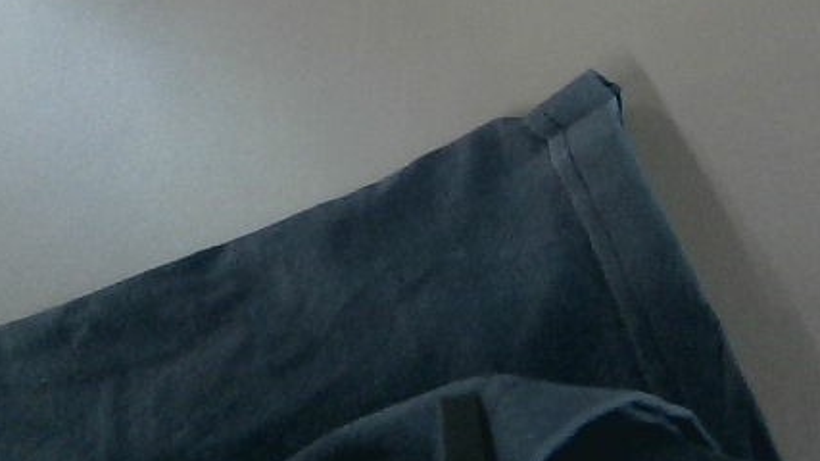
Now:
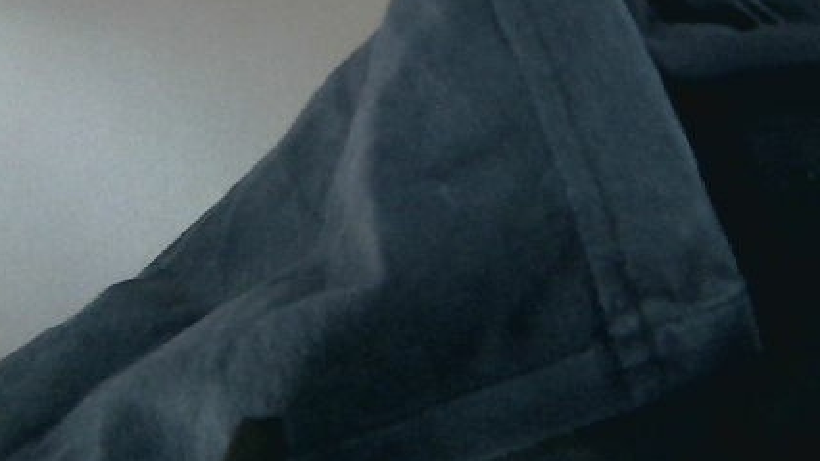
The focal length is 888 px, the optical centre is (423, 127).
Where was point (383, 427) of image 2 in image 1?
out of view
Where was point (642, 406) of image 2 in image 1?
out of view
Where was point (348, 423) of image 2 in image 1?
out of view
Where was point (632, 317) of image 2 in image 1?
out of view
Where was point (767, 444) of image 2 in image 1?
out of view
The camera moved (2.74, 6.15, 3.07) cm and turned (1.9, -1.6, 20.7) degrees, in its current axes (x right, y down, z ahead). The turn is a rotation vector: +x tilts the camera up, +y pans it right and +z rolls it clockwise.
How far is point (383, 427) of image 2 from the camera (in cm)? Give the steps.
In image 1: out of view, so can't triangulate
Estimated depth ≈ 16.2 cm
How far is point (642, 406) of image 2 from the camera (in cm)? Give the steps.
In image 1: out of view, so can't triangulate
Estimated depth ≈ 15.6 cm
